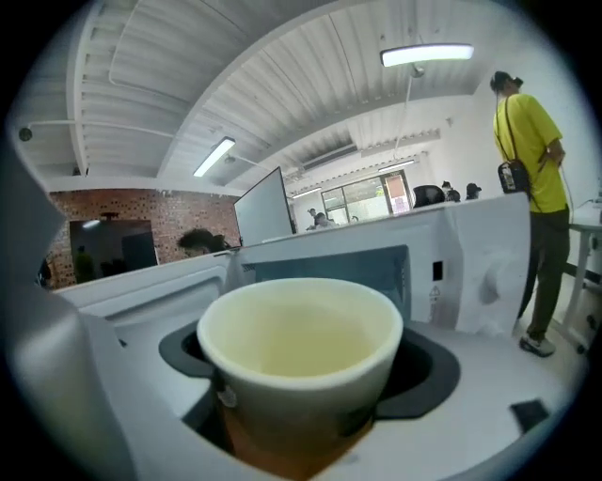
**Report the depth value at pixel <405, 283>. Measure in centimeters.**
Pixel <405, 283> sits about 16 centimeters away.

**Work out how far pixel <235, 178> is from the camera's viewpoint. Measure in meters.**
About 3.32 meters.

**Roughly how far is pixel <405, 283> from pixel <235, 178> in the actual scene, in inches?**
The distance is about 157 inches.

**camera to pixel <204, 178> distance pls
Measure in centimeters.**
Somewhere near 302 centimeters.

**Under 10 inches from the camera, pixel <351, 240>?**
Yes.

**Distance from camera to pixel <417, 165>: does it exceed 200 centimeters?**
Yes.

